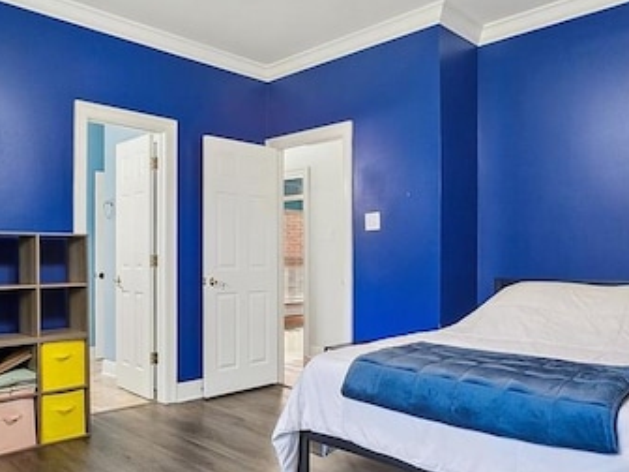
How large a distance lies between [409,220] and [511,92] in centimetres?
115

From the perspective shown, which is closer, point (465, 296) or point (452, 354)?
point (452, 354)

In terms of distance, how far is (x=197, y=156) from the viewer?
4.48 meters

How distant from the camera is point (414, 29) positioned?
4.08 meters

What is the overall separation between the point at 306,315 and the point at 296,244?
2.51m

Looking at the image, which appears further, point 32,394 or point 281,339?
point 281,339

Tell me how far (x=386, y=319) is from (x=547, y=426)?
2370 millimetres

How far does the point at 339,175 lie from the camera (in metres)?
6.41

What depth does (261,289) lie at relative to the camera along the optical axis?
188 inches

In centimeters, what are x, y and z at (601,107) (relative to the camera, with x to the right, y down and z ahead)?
(178, -80, 380)

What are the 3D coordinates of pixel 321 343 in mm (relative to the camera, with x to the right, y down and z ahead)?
(55, 1234, 6463)

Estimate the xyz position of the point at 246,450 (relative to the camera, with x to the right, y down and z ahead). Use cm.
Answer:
(-41, 125, 324)

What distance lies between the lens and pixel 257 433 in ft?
11.7

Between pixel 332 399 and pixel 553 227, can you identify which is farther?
pixel 553 227

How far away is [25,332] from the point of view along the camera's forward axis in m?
3.31

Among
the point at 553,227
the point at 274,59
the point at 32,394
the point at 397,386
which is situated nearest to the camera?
the point at 397,386

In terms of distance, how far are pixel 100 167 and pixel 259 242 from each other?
205 cm

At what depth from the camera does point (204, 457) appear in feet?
10.2

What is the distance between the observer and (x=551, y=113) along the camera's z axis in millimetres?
4015

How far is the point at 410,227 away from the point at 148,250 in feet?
6.46

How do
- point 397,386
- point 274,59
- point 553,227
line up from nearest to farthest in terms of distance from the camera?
point 397,386
point 553,227
point 274,59

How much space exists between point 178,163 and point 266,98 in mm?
1202

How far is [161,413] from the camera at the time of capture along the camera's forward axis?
394 cm
